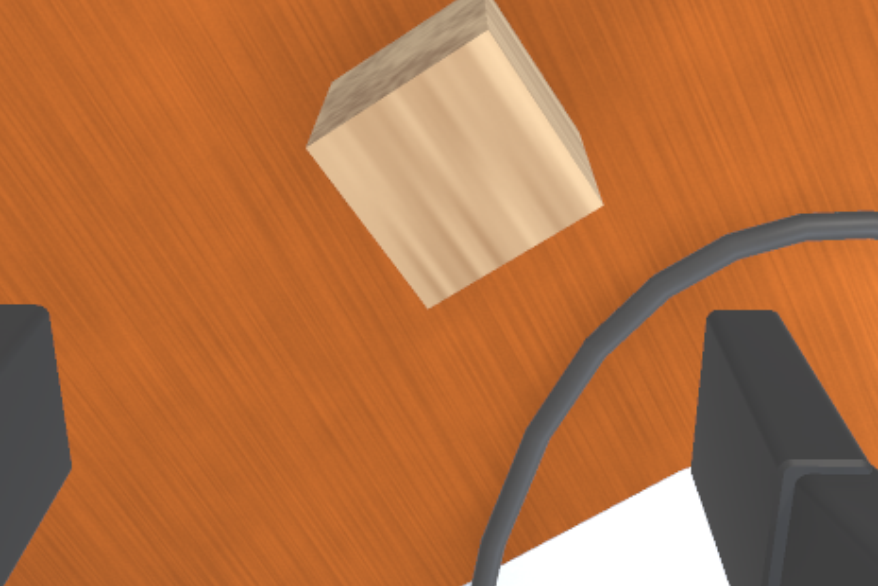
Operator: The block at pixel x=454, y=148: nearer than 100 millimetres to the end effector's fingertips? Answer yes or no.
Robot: Yes
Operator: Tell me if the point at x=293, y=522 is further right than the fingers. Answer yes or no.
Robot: No
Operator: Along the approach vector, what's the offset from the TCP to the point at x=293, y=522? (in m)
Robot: 0.122
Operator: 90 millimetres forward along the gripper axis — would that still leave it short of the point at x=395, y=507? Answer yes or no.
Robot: Yes
